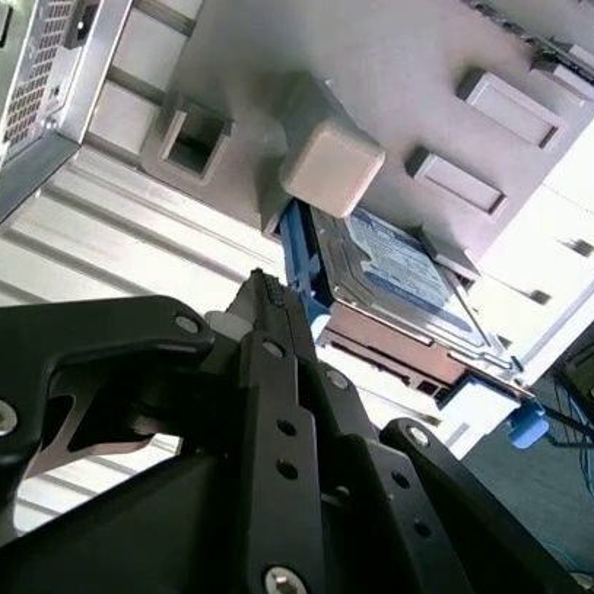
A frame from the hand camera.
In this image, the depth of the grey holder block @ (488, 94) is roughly 30.4 centimeters.
